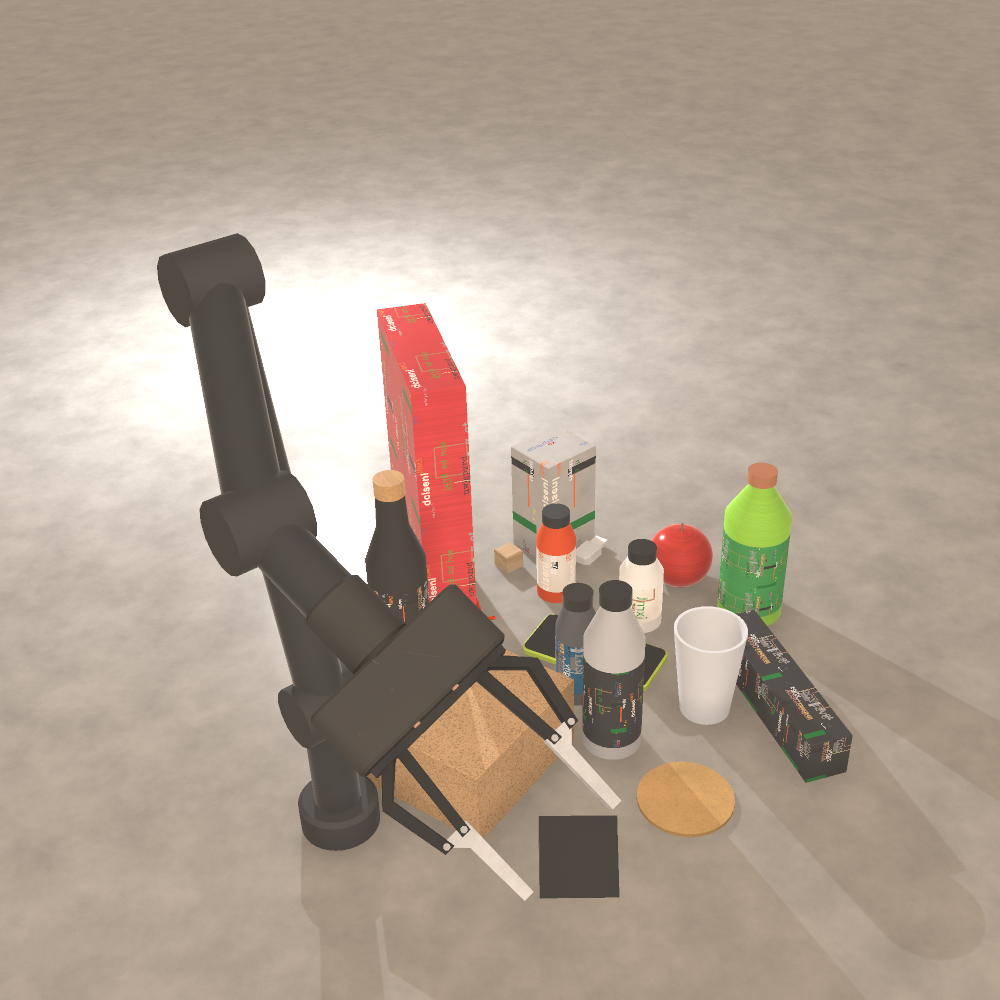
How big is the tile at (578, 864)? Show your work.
Actual size ≈ 5.0 cm
Opposite edges: (578, 816), (579, 897)
Apparent size = sqrt((579 - 578)^2 + (897 - 816)^2) = 81 px
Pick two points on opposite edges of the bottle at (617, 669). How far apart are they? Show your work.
Actual size ≈ 5.4 cm
Opposite edges: (583, 669), (643, 670)
Apparent size = sqrt((643 - 583)^2 + (670 - 669)^2) = 60 px
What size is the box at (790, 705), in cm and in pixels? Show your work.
Actual size ≈ 15.6 cm
Opposite edges: (746, 643), (839, 773)
Apparent size = sqrt((839 - 746)^2 + (773 - 643)^2) = 160 px
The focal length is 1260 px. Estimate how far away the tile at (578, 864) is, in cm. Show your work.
Depth = focal length * actual size / apparent size = 1260 * 5.0 / 81 = 77.8 cm
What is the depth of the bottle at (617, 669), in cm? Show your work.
Depth = focal length * actual size / apparent size = 1260 * 5.4 / 60 = 113.4 cm
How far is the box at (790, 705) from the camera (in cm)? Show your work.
Depth = focal length * actual size / apparent size = 1260 * 15.6 / 160 = 122.8 cm
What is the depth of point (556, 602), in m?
1.401
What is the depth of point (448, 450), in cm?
123.7
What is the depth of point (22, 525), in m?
1.561
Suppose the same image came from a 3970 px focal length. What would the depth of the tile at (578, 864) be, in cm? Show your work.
Depth = focal length * actual size / apparent size = 3970 * 5.0 / 81 = 245.1 cm
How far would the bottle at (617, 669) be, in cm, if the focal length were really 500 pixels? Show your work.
Depth = focal length * actual size / apparent size = 500 * 5.4 / 60 = 45.0 cm
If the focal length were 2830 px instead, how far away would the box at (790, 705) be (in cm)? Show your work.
Depth = focal length * actual size / apparent size = 2830 * 15.6 / 160 = 275.9 cm
